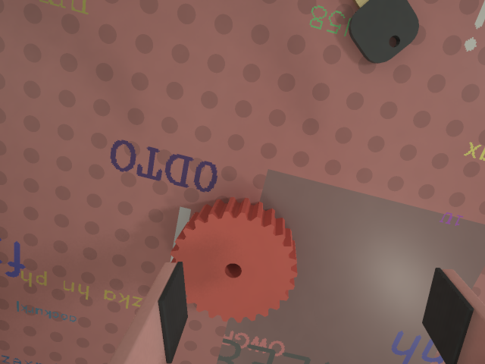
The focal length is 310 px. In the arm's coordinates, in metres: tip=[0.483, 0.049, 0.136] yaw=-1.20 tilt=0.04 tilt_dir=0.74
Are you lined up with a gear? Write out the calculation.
Gear: pixel (242, 248)
Where the gripper would land: (295, 209)
Error right in the picture: about -0.022 m
Error up in the picture: about -0.011 m
Picture right, in the arm's axes = (cos(yaw), sin(yaw)) = (cos(-1.20), sin(-1.20)) = (0.362, -0.932)
Picture up, in the arm's axes = (-sin(yaw), cos(yaw)) = (0.932, 0.362)
Move = error right * picture right + error up * picture up = -0.022 * (0.362, -0.932) + (-0.011) * (0.932, 0.362) = (-0.018, 0.017) m
New position = tip + move = (0.483, 0.049) + (-0.018, 0.017) = (0.465, 0.066) m
Distance to move = sqrt((-0.018)^2 + 0.017^2) = 0.025 m
Lined up (within 0.02 m)? 0.025 >= 0.02, so no
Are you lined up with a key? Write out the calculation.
Key: pixel (382, 27)
Where the gripper would land: (295, 209)
Error right in the picture: about 0.029 m
Error up in the picture: about 0.074 m
Picture right, in the arm's axes = (cos(yaw), sin(yaw)) = (cos(-1.20), sin(-1.20)) = (0.362, -0.932)
Picture up, in the arm's axes = (-sin(yaw), cos(yaw)) = (0.932, 0.362)
Move = error right * picture right + error up * picture up = 0.029 * (0.362, -0.932) + 0.074 * (0.932, 0.362) = (0.079, 0.000) m
New position = tip + move = (0.483, 0.049) + (0.079, 0.000) = (0.562, 0.049) m
Distance to move = sqrt(0.079^2 + 0.000^2) = 0.079 m
Lined up (within 0.02 m)? 0.079 >= 0.02, so no
